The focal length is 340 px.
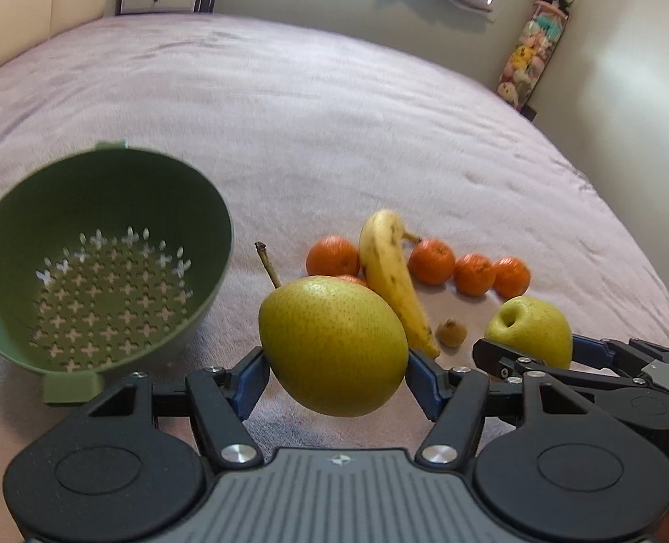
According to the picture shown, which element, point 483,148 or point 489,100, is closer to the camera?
point 483,148

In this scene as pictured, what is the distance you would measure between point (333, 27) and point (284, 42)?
1.22 meters

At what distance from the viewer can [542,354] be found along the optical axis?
16.6cm

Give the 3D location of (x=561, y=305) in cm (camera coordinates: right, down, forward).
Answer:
(29.5, 4.4, 37.3)

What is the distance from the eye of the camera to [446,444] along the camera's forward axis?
6.4cm

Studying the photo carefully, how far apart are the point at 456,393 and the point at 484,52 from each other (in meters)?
2.66

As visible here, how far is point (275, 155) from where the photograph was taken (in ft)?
1.39

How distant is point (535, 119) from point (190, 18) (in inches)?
88.94

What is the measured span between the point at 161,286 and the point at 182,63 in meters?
0.64

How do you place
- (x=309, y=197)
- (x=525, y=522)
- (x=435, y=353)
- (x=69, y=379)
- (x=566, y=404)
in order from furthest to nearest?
(x=309, y=197)
(x=435, y=353)
(x=69, y=379)
(x=566, y=404)
(x=525, y=522)

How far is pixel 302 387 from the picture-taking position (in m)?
0.12

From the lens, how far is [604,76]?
1334 millimetres

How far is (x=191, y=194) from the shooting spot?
243 millimetres

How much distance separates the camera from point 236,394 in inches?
3.93

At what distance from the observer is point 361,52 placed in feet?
3.45

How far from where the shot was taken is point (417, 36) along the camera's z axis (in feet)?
6.09

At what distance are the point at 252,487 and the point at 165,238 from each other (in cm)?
26.2

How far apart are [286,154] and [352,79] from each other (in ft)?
1.59

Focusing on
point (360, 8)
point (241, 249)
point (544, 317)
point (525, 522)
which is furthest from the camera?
point (360, 8)

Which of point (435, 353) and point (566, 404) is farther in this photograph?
point (435, 353)

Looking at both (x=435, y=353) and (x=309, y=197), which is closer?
(x=435, y=353)

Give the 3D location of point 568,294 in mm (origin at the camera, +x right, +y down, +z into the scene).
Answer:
(324, 32, 393)

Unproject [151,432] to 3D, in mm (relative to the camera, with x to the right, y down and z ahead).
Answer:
(-41, 36, 62)
